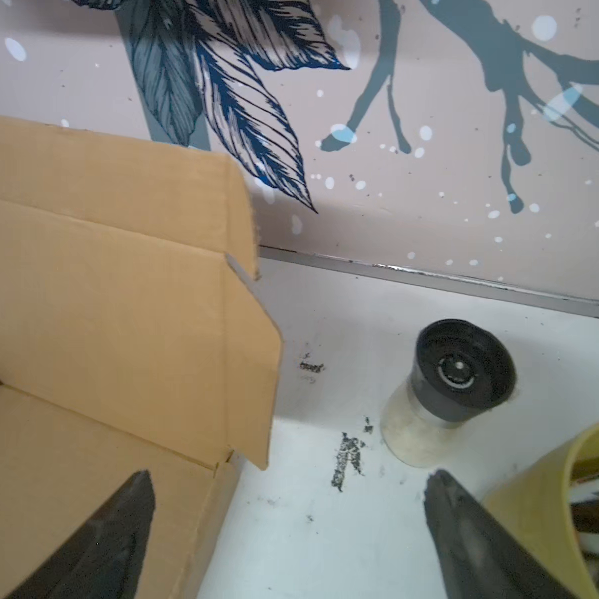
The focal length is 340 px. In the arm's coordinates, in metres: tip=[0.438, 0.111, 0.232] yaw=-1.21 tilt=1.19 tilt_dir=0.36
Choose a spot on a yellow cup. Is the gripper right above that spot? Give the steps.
Yellow cup: pixel (540, 498)
Going straight down, the gripper lands at: (284, 566)
Error right in the picture: about 0.123 m
Error up in the picture: about 0.014 m
Picture right, in the arm's axes = (cos(yaw), sin(yaw)) = (cos(-1.21), sin(-1.21)) = (0.353, -0.936)
Picture up, in the arm's axes = (-sin(yaw), cos(yaw)) = (0.936, 0.353)
Move = error right * picture right + error up * picture up = 0.123 * (0.353, -0.936) + 0.014 * (0.936, 0.353) = (0.057, -0.110) m
New position = tip + move = (0.438, 0.111) + (0.057, -0.110) = (0.495, 0.001) m
Length of the move = sqrt(0.057^2 + (-0.110)^2) = 0.124 m
Lined up (within 0.02 m)? 0.124 >= 0.02, so no
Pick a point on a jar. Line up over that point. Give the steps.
Jar: pixel (456, 378)
Going straight down, the gripper lands at: (284, 566)
Error right in the picture: about 0.111 m
Error up in the picture: about 0.082 m
Picture right, in the arm's axes = (cos(yaw), sin(yaw)) = (cos(-1.21), sin(-1.21)) = (0.353, -0.936)
Picture up, in the arm's axes = (-sin(yaw), cos(yaw)) = (0.936, 0.353)
Move = error right * picture right + error up * picture up = 0.111 * (0.353, -0.936) + 0.082 * (0.936, 0.353) = (0.116, -0.075) m
New position = tip + move = (0.438, 0.111) + (0.116, -0.075) = (0.554, 0.036) m
Length of the move = sqrt(0.116^2 + (-0.075)^2) = 0.138 m
Lined up before the move (within 0.02 m)? 0.138 >= 0.02, so no
